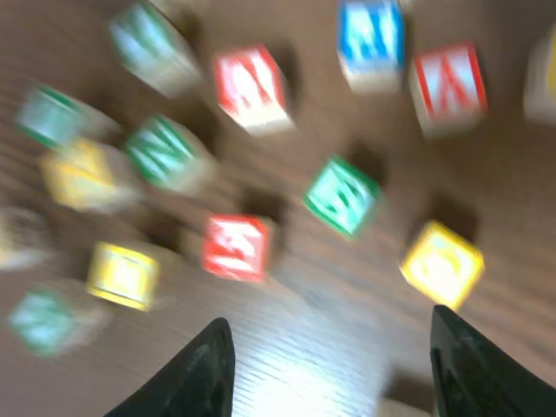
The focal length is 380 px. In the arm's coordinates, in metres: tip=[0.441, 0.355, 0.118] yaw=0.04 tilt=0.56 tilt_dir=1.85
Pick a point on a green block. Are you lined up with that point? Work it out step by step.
Green block: at (343, 192)
Going straight down, the gripper lands at: (352, 291)
Gap right in the image ≈ -0.003 m
Gap up in the image ≈ 0.052 m
Image right, in the arm's axes = (cos(yaw), sin(yaw)) = (cos(0.04), sin(0.04)) = (0.999, 0.040)
Image up, in the arm's axes = (-sin(yaw), cos(yaw)) = (-0.040, 0.999)
Move = gap right × image right + gap up × image up = -0.003 × (0.999, 0.040) + 0.052 × (-0.040, 0.999) = (-0.005, 0.052) m
Target = tip + move = (0.441, 0.355) + (-0.005, 0.052) = (0.436, 0.407) m
Length of the move = √((-0.005)² + 0.052²) = 0.052 m
Lined up (within 0.02 m)? 0.052 ≥ 0.02, so no
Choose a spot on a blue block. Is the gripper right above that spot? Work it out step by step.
Blue block: at (372, 24)
Going straight down, the gripper lands at: (352, 291)
Gap right in the image ≈ 0.013 m
Gap up in the image ≈ 0.139 m
Image right, in the arm's axes = (cos(yaw), sin(yaw)) = (cos(0.04), sin(0.04)) = (0.999, 0.040)
Image up, in the arm's axes = (-sin(yaw), cos(yaw)) = (-0.040, 0.999)
Move = gap right × image right + gap up × image up = 0.013 × (0.999, 0.040) + 0.139 × (-0.040, 0.999) = (0.007, 0.139) m
Target = tip + move = (0.441, 0.355) + (0.007, 0.139) = (0.448, 0.494) m
Length of the move = √(0.007² + 0.139²) = 0.139 m
Lined up (within 0.02 m)? 0.139 ≥ 0.02, so no
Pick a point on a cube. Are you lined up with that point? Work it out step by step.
Cube: at (444, 262)
Going straight down, the gripper lands at: (352, 291)
Gap right in the image ≈ 0.046 m
Gap up in the image ≈ 0.018 m
Image right, in the arm's axes = (cos(yaw), sin(yaw)) = (cos(0.04), sin(0.04)) = (0.999, 0.040)
Image up, in the arm's axes = (-sin(yaw), cos(yaw)) = (-0.040, 0.999)
Move = gap right × image right + gap up × image up = 0.046 × (0.999, 0.040) + 0.018 × (-0.040, 0.999) = (0.045, 0.020) m
Target = tip + move = (0.441, 0.355) + (0.045, 0.020) = (0.486, 0.375) m
Length of the move = √(0.045² + 0.020²) = 0.049 m
Lined up (within 0.02 m)? 0.049 ≥ 0.02, so no
